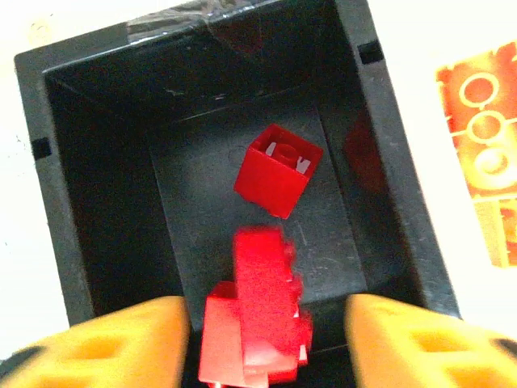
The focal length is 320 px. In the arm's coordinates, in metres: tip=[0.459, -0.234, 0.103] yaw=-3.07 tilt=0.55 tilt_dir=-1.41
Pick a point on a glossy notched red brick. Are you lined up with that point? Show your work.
Glossy notched red brick: at (271, 181)
Spot straight below the gripper: (269, 297)
Error right in the picture ~ 0.000 m
Error up in the picture ~ 0.046 m
Picture right, in the arm's axes = (cos(yaw), sin(yaw)) = (cos(-3.07), sin(-3.07)) = (-0.997, -0.072)
Picture up, in the arm's axes = (-sin(yaw), cos(yaw)) = (0.072, -0.997)
Move = error right * picture right + error up * picture up = 0.000 * (-0.997, -0.072) + 0.046 * (0.072, -0.997) = (0.003, -0.046) m
Goal = tip + move = (0.459, -0.234) + (0.003, -0.046) = (0.462, -0.280) m
Distance to move = sqrt(0.003**2 + (-0.046)**2) = 0.046 m
Lined up (within 0.02 m)? 0.046 >= 0.02, so no
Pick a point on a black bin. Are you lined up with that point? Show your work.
Black bin: at (146, 108)
Spot straight below the gripper: (269, 297)
Error right in the picture ~ -0.059 m
Error up in the picture ~ 0.082 m
Picture right, in the arm's axes = (cos(yaw), sin(yaw)) = (cos(-3.07), sin(-3.07)) = (-0.997, -0.072)
Picture up, in the arm's axes = (-sin(yaw), cos(yaw)) = (0.072, -0.997)
Move = error right * picture right + error up * picture up = -0.059 * (-0.997, -0.072) + 0.082 * (0.072, -0.997) = (0.065, -0.078) m
Goal = tip + move = (0.459, -0.234) + (0.065, -0.078) = (0.524, -0.312) m
Distance to move = sqrt(0.065**2 + (-0.078)**2) = 0.102 m
Lined up (within 0.02 m)? 0.102 >= 0.02, so no
